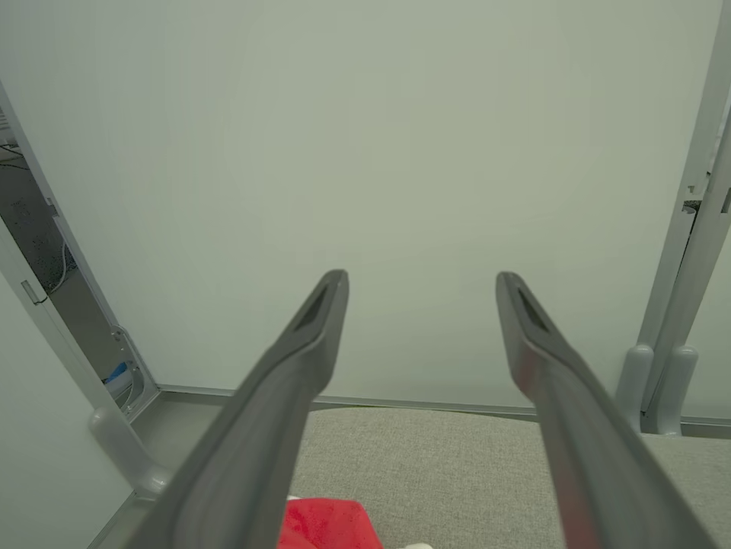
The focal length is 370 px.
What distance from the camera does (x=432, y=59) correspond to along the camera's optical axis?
16.70 inches

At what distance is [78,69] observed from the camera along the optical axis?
56.0cm

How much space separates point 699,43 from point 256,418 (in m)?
0.54

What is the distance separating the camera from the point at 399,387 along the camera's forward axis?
695 millimetres

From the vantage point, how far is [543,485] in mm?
287

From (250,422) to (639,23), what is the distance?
510 millimetres

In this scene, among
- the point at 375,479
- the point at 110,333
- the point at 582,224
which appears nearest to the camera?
the point at 375,479

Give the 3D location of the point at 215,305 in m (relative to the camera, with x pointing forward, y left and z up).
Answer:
(0.716, 0.271, -0.055)

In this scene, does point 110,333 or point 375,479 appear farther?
point 110,333

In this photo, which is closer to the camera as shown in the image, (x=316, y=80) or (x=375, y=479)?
(x=375, y=479)

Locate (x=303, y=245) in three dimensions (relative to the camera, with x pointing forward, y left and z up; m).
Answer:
(0.602, 0.096, 0.046)

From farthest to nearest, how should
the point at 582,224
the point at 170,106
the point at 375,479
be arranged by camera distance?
1. the point at 170,106
2. the point at 582,224
3. the point at 375,479

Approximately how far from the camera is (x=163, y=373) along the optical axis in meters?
0.86

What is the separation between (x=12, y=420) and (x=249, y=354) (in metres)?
0.34

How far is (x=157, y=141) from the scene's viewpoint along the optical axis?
1.911ft

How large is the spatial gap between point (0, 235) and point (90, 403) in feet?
0.86

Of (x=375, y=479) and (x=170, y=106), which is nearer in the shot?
(x=375, y=479)

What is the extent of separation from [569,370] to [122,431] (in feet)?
2.35

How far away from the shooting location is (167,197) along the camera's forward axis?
0.63 meters

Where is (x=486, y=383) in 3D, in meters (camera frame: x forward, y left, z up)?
(0.635, -0.212, -0.191)

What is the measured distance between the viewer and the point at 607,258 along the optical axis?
1.555 ft

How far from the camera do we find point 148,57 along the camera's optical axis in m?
0.52

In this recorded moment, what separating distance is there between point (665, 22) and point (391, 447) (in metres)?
0.52
